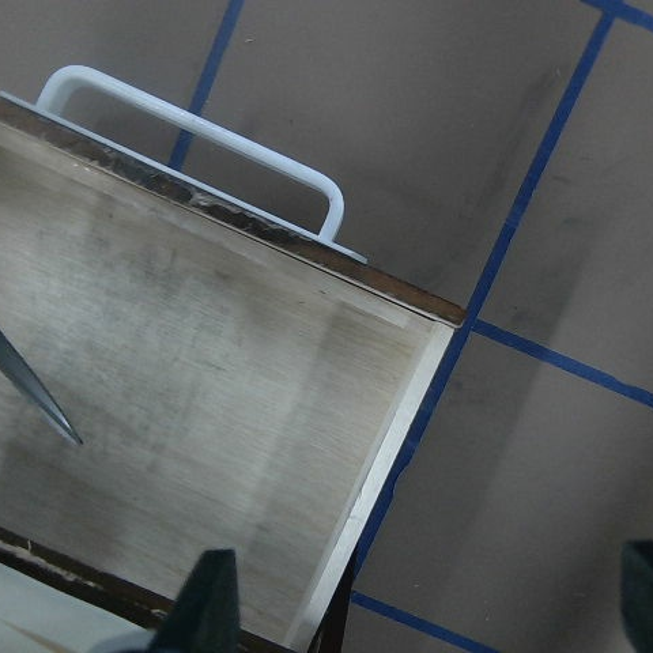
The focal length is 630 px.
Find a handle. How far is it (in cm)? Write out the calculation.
Pixel: (68, 78)
Opposite edges: (46, 82), (342, 217)
Size in pixels = sqrt((342 - 46)**2 + (217 - 82)**2) = 325 px
Real size ~ 16.4 cm
Depth = focal length * real size / size in pixels = 630 * 16.4 / 325 = 31.8 cm
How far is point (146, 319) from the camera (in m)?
0.361
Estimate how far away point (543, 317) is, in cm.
46.2
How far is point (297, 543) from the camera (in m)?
0.367
